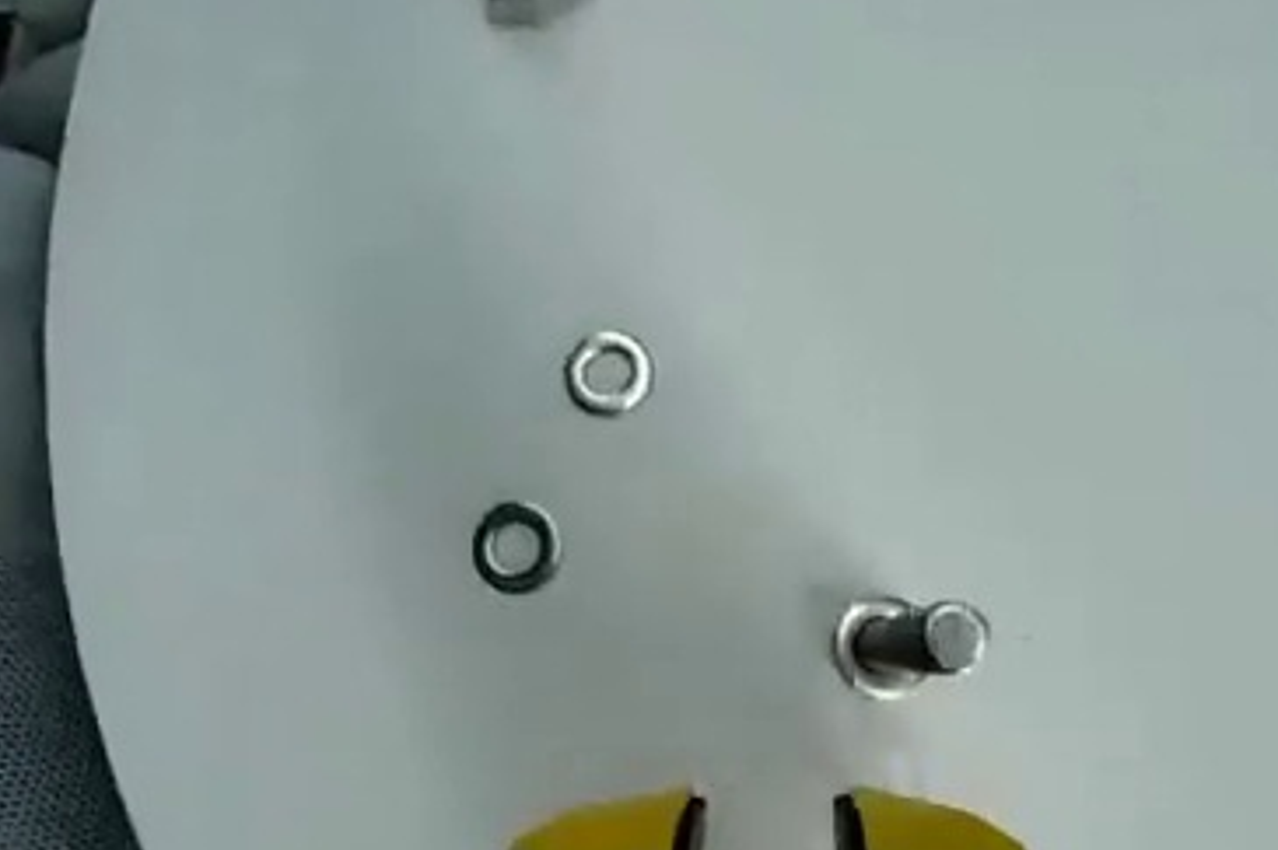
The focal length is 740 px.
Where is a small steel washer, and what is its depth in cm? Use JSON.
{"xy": [512, 515], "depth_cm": 14.9}
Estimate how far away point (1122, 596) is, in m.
0.142
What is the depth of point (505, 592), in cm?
14.5
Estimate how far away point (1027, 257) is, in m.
0.162
